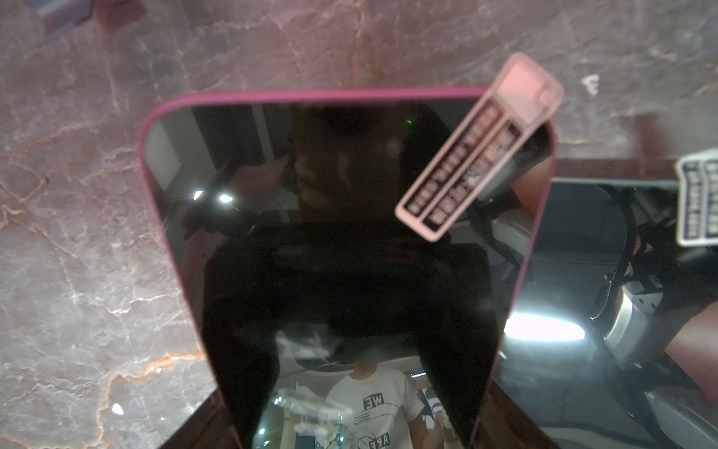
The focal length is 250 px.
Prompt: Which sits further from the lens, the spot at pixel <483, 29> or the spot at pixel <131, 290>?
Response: the spot at pixel <131, 290>

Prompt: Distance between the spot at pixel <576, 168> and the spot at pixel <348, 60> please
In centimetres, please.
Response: ~8 cm

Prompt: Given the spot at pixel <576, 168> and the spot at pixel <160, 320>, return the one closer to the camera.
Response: the spot at pixel <576, 168>

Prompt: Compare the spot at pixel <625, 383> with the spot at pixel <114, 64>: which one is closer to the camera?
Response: the spot at pixel <625, 383>

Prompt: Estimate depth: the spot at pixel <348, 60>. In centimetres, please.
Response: ~9 cm

